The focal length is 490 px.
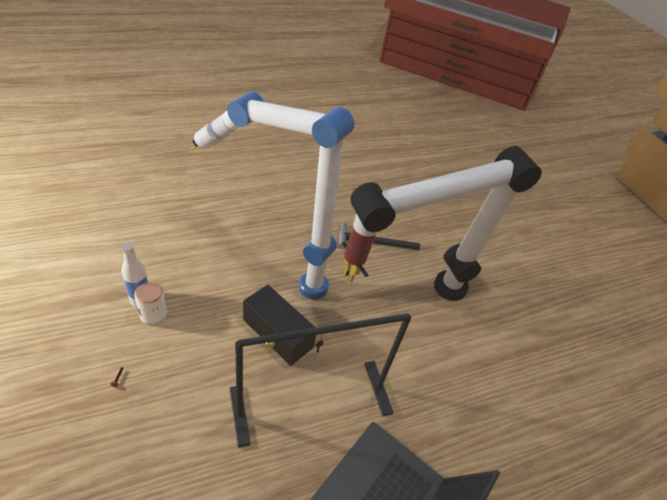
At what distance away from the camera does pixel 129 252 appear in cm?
128.3

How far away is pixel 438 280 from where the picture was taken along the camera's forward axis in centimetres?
161.6

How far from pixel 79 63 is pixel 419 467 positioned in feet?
7.43

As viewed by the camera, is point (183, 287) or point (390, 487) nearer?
point (390, 487)

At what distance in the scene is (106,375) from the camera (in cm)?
127.6

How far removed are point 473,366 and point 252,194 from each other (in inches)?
38.71

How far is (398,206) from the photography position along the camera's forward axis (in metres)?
1.20

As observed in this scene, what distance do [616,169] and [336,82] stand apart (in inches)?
55.55

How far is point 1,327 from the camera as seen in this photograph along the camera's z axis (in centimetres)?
132.9

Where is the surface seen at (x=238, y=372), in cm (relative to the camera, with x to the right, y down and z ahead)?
(-20.9, 26.8, 107.3)

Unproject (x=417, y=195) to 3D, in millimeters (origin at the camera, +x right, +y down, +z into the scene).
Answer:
(206, -134, 1202)

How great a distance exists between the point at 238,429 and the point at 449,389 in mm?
591

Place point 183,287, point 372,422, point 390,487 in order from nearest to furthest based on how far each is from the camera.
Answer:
point 390,487, point 372,422, point 183,287

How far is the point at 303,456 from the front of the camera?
1.20 m

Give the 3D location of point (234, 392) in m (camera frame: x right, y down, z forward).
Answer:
(-0.258, 0.372, 1.280)

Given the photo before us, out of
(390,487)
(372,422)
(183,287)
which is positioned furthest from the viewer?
(183,287)

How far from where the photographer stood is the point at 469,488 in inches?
41.95

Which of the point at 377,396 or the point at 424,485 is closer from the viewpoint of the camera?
the point at 424,485

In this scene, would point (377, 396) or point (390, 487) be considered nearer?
point (390, 487)

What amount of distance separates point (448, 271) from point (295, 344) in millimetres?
576

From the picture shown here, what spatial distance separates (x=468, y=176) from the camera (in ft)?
4.05

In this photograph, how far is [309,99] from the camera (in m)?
2.35

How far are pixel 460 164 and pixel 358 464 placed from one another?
1.40 m
